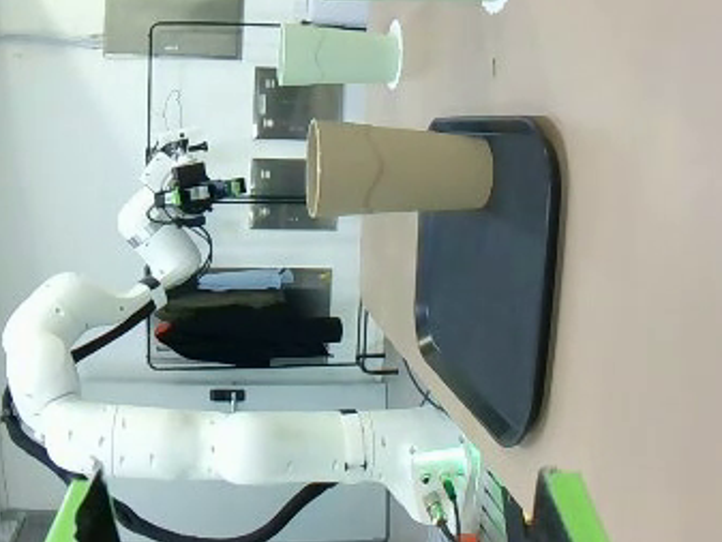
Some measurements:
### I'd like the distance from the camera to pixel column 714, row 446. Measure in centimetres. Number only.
36.5

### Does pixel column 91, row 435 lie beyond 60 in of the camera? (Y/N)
N

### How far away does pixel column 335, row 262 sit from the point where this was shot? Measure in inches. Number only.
176.4

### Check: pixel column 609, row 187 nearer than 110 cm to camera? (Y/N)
Y

